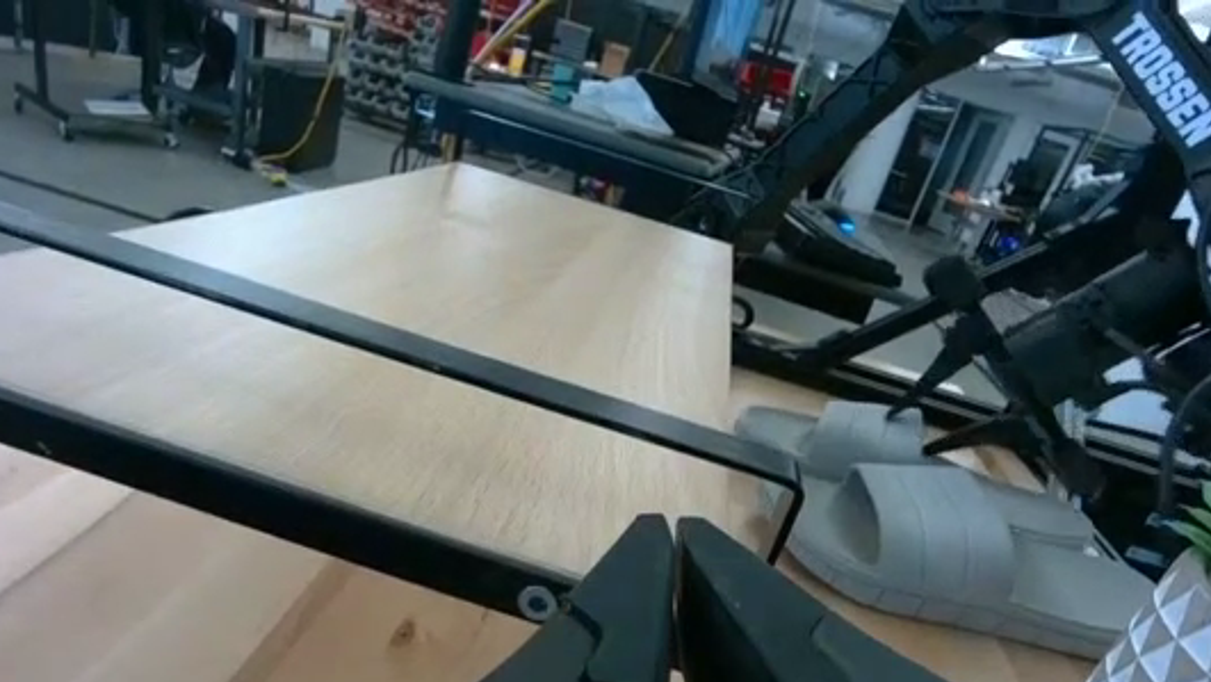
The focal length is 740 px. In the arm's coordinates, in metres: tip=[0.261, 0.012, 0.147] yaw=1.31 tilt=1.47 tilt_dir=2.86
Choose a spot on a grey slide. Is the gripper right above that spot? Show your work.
Grey slide: at (943, 537)
Going straight down, the gripper lands: below the picture
Offset right in the picture ≈ 0.226 m
Offset up in the picture ≈ 0.269 m
Picture right, in the arm's axes = (cos(yaw), sin(yaw)) = (cos(1.31), sin(1.31)) = (0.258, 0.966)
Picture up, in the arm's axes = (-sin(yaw), cos(yaw)) = (-0.966, 0.258)
Move = offset right × picture right + offset up × picture up = 0.226 × (0.258, 0.966) + 0.269 × (-0.966, 0.258) = (-0.202, 0.288) m
Target = tip + move = (0.261, 0.012) + (-0.202, 0.288) = (0.059, 0.300) m
Length of the move = √((-0.202)² + 0.288²) = 0.352 m
Lined up (within 0.02 m)? 0.352 ≥ 0.02, so no
